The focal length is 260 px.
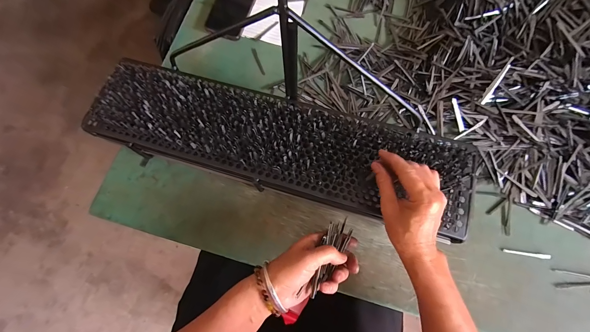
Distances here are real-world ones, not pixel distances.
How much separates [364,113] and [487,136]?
217 millimetres

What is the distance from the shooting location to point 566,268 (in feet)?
1.294

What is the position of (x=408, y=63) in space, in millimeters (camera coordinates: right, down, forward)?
(217, -196, 491)

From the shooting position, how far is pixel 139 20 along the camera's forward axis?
1.307m

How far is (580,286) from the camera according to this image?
386 mm

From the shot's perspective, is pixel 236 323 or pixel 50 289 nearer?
pixel 236 323

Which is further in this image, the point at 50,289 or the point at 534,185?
the point at 50,289

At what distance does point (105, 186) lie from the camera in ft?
1.478

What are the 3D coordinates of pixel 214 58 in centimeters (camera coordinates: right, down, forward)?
(-16.5, -22.1, 52.7)

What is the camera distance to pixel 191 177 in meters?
0.447

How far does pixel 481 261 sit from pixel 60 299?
140.6 cm

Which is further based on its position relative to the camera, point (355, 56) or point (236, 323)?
point (355, 56)

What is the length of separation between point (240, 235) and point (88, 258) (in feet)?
3.323

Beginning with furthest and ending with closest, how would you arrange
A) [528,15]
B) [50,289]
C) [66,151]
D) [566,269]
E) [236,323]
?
1. [66,151]
2. [50,289]
3. [528,15]
4. [566,269]
5. [236,323]

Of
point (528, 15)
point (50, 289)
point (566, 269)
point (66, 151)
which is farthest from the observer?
point (66, 151)

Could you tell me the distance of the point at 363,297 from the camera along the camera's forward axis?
0.391 metres

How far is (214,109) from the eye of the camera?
39.9 cm

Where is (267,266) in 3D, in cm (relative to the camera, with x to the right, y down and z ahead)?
(-3.3, 11.9, 30.4)

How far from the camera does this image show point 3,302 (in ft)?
3.282

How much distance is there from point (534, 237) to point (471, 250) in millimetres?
107

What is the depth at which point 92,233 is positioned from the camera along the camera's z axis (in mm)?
1061

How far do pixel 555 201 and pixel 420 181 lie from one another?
12.06 inches

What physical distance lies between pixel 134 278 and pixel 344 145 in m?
1.021
